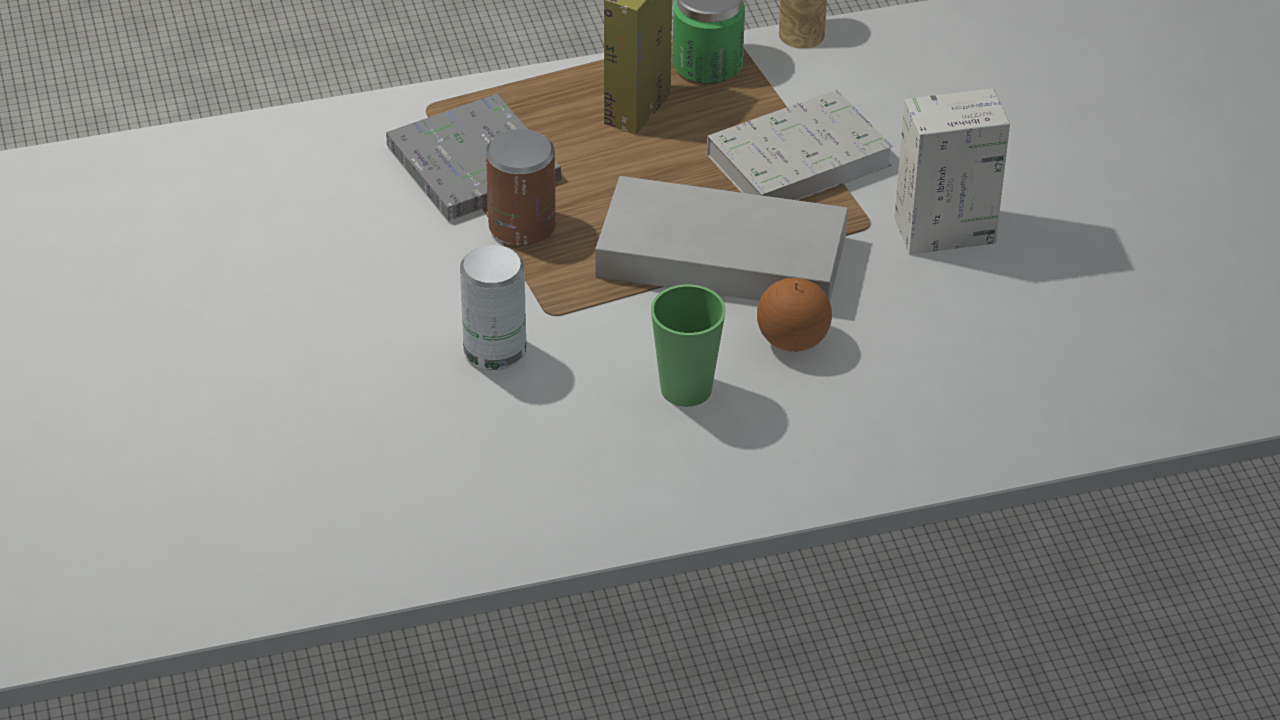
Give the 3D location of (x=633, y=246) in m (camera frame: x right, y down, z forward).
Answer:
(-0.007, -0.121, 3.188)

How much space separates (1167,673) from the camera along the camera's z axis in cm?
362.9

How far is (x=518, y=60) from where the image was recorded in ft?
14.768

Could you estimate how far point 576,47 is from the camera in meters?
4.526

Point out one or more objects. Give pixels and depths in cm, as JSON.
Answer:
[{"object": "can", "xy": [521, 187], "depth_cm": 318.8}]

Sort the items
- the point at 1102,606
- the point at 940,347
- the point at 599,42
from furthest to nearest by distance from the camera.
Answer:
the point at 599,42 → the point at 1102,606 → the point at 940,347

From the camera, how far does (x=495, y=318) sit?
120.31 inches

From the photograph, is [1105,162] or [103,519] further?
[1105,162]

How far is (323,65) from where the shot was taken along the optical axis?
4489 mm

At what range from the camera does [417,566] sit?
2908 millimetres

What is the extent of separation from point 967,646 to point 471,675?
1.993ft

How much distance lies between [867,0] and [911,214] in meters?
1.461

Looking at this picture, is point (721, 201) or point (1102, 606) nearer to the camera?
point (721, 201)

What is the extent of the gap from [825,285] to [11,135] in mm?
1662

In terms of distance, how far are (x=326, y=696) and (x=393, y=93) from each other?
2.405ft

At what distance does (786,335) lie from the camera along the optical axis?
309.2 cm

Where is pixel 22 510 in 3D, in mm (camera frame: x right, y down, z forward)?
(-612, 149, 2959)

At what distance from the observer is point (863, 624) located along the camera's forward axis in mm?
3683
